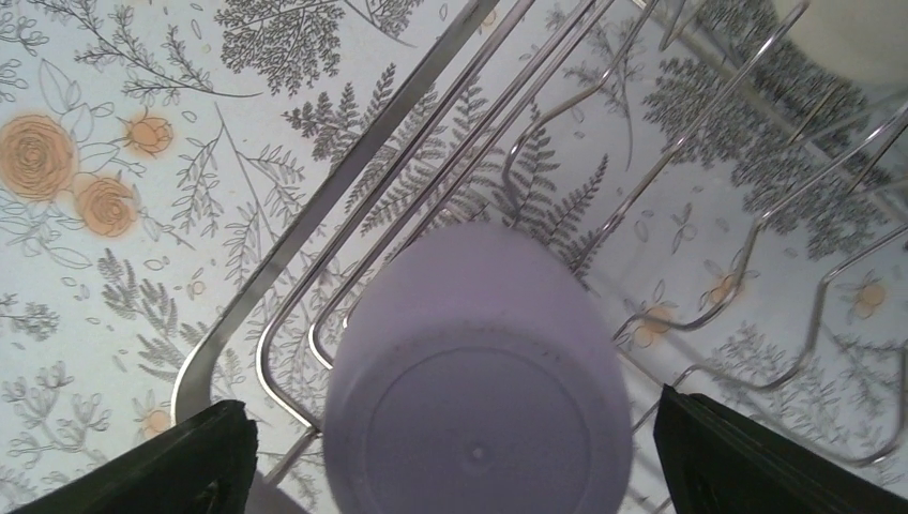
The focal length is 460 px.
Which word wrongly describes where the pale mug located at x=857, y=38 is relative to the lavender cup located at x=477, y=375, right or left?

left

For someone standing across from the camera and looking straight back at it, is the lavender cup located at x=477, y=375 to the right or left of the pale mug located at x=857, y=38?

right

Picture a shutter sliding up over the image from the bottom. Which gets covered first: the pale mug located at x=857, y=38 or the lavender cup located at x=477, y=375?

the lavender cup

